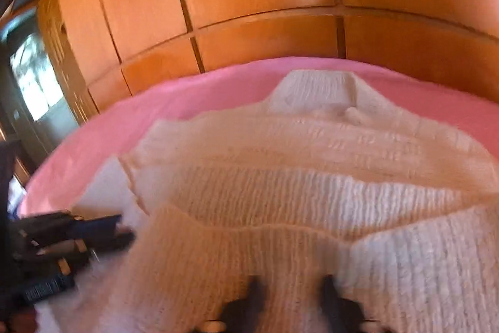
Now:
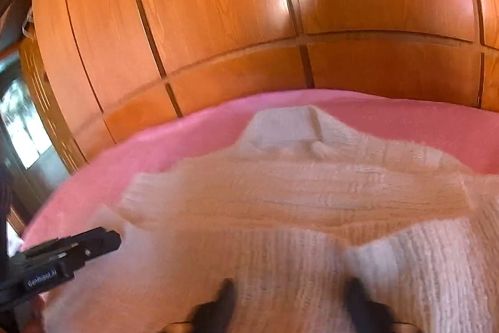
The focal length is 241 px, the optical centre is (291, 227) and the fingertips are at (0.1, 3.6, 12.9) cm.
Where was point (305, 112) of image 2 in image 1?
[341, 77]
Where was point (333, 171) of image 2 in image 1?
[369, 136]
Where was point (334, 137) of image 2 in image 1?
[369, 106]
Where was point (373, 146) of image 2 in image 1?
[408, 120]
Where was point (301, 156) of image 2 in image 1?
[335, 119]
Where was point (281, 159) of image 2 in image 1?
[314, 119]
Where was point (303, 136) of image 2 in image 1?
[337, 100]
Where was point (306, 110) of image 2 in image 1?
[342, 76]
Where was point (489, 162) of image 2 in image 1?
out of view
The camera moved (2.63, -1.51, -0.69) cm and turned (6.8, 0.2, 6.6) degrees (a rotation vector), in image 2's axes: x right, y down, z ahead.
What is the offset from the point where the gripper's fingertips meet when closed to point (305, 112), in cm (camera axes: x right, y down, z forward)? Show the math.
Same point in image 1: (341, 77)
Lens distortion: too large to triangulate
Depth: about 25.1 cm
Right of the camera: about 1.5 cm
Down from the camera: about -13.1 cm
From the fingertips = (right, down, depth) - fingertips = (1.5, -13.1, 25.1) - (0.1, 3.6, 12.9) = (1.4, -16.7, 12.2) cm
Would closing now pinch that exact spot? no
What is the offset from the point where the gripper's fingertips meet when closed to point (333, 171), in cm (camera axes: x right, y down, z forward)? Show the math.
Same point in image 1: (369, 136)
Lens distortion: too large to triangulate
Depth: about 21.0 cm
Right of the camera = (x - centre x) * depth / focal length = (333 - 291) * 21.0 / 241 = 3.7 cm
Down from the camera = (y - centre y) * depth / focal length = (171 - 227) * 21.0 / 241 = -4.9 cm
From the fingertips = (right, down, depth) - fingertips = (3.7, -4.9, 21.0) - (0.1, 3.6, 12.9) = (3.6, -8.5, 8.1) cm
Would closing now pinch that exact spot? no
